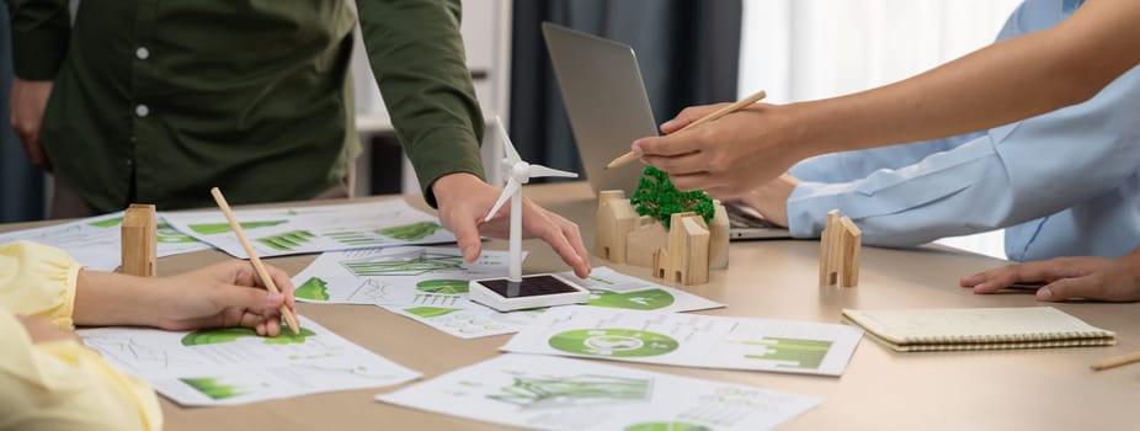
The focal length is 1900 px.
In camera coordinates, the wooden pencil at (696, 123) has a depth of 1.58 metres.
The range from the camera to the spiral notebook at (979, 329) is 1.45 metres.
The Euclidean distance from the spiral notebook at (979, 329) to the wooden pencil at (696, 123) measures 0.29 metres.
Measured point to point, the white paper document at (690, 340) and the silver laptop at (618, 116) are 0.50 metres apart.
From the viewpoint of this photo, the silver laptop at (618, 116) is 1.87 metres away.
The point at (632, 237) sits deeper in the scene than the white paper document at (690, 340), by 0.27 metres.
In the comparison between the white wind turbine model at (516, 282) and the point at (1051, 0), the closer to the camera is the white wind turbine model at (516, 282).
